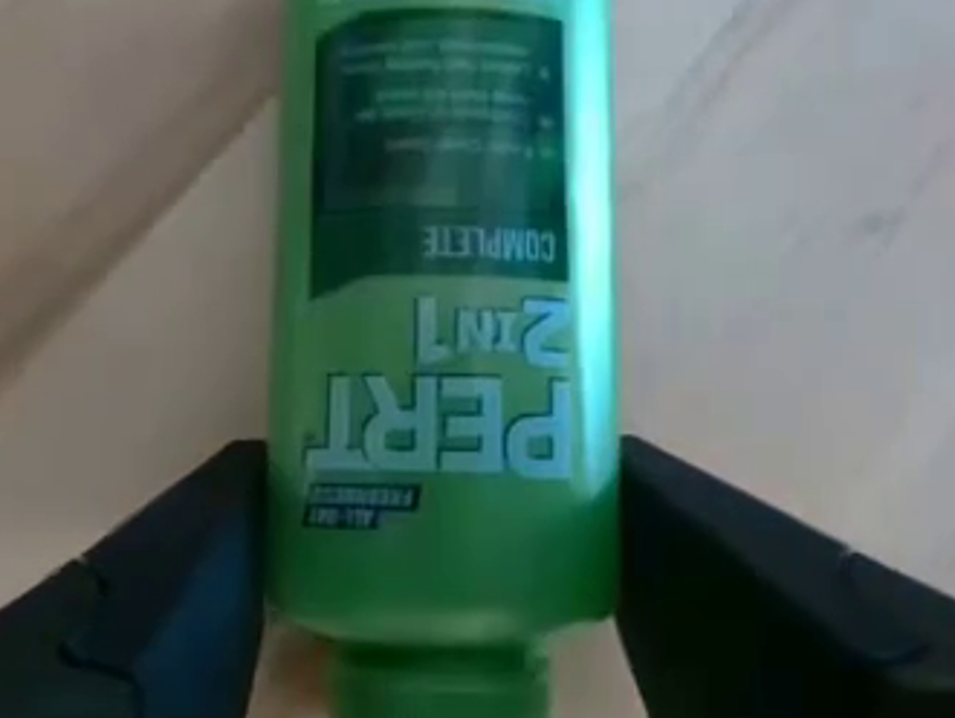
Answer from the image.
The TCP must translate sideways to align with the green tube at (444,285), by 0.003 m to the left.
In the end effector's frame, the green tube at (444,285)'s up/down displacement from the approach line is 0.028 m up.
